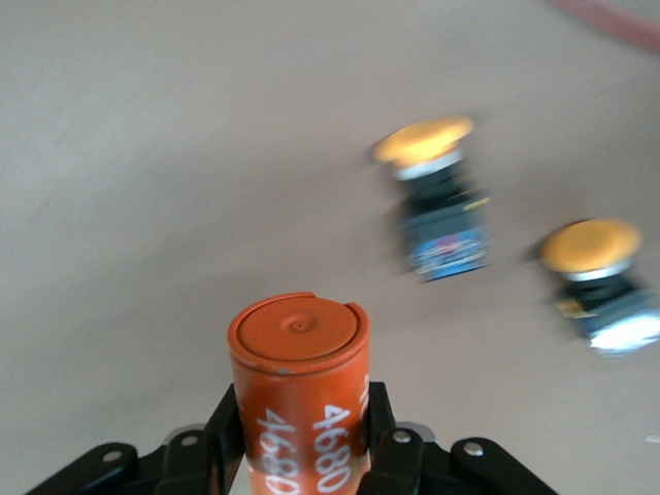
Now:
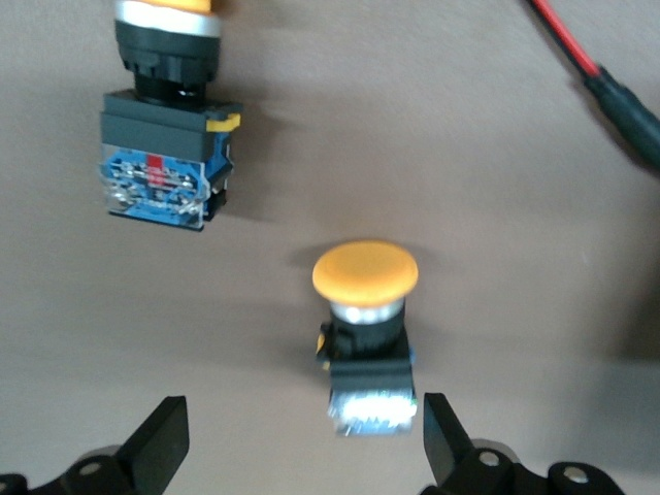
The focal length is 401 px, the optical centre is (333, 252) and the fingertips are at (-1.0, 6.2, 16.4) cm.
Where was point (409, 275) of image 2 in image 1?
[634, 236]
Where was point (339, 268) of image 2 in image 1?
[571, 250]
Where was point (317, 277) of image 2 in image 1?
[554, 262]
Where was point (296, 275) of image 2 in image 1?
[526, 268]
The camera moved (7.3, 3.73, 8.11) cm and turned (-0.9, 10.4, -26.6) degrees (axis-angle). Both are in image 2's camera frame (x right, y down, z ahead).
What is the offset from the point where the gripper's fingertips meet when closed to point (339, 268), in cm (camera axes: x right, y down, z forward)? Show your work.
Same point in image 1: (571, 250)
Lens distortion: small
Corrected for the turn = (571, 250) rotated by (0.9, -10.4, 26.6) degrees = (463, 327)
Shift in x = 463 - 339 = 124 px
Pixels from centre = 463 - 333 = 130 px
Depth = (focal length · move right - pixels from centre · move ahead) / shift = (401 · 7.3 - 130 · 8.11) / 124 = (2927.3 - 1054.3) / 124 = 1873 / 124 = 15.1 cm
Right of the camera = (x - centre x) · depth / focal length = (339 - 333) · 15.1 / 401 = 0.2 cm
Down from the camera = (y - centre y) · depth / focal length = (268 - 252) · 15.1 / 401 = 0.6 cm
From the fingertips = (right, down, depth) - fingertips = (0.2, 0.6, 15.1) - (-1.0, 6.2, 16.4) = (1.2, -5.6, -1.3) cm
If I closed now, would that point be between the fingertips? no
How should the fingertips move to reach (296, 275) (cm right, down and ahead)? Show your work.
Same point in image 1: (526, 268)
Lens distortion: small
Corrected for the turn = (526, 268) rotated by (0.9, -10.4, 26.6) degrees = (421, 324)
Shift in x = 421 - 296 = 125 px
Pixels from centre = 421 - 333 = 88 px
Depth = (focal length · move right - pixels from centre · move ahead) / shift = (401 · 7.3 - 88 · 8.11) / 125 = (2927.3 - 713.68) / 125 = 2213.62 / 125 = 17.7 cm
Right of the camera = (x - centre x) · depth / focal length = (296 - 333) · 17.7 / 401 = -1.6 cm
Down from the camera = (y - centre y) · depth / focal length = (275 - 252) · 17.7 / 401 = 1.0 cm
From the fingertips = (right, down, depth) - fingertips = (-1.6, 1.0, 17.7) - (-1.0, 6.2, 16.4) = (-0.6, -5.2, 1.3) cm
If I closed now, would that point be between the fingertips? no
